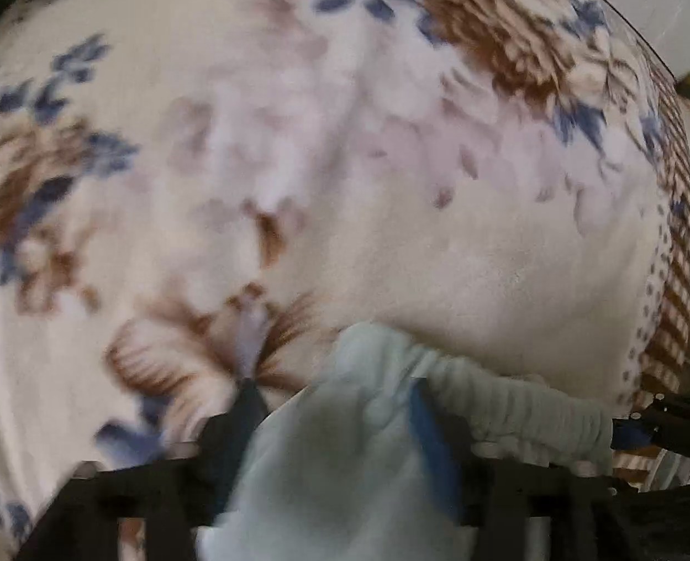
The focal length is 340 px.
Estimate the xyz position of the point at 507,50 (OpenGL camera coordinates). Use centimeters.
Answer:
(11.5, 16.2, -17.7)

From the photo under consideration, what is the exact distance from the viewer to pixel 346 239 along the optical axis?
0.558ft

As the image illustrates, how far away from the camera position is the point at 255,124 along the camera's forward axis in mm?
169

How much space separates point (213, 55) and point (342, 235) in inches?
5.50

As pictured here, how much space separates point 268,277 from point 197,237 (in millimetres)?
44

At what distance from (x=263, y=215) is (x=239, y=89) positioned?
0.080 m

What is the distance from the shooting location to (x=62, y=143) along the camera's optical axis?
0.494ft

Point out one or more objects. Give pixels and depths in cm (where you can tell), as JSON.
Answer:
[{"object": "cream floral blanket", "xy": [329, 140], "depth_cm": 17.4}, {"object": "gathered elastic waistband", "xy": [511, 405]}, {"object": "pale blue-grey fleece pants", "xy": [345, 473]}]

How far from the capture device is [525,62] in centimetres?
17.9

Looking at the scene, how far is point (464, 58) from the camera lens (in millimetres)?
174

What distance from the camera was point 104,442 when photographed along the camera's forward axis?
5.85 inches

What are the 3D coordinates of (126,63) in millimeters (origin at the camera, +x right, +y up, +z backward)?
(-141, 146, -155)

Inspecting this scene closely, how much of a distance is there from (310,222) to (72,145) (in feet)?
0.541

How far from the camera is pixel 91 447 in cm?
14.8

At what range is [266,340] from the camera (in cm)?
16.1
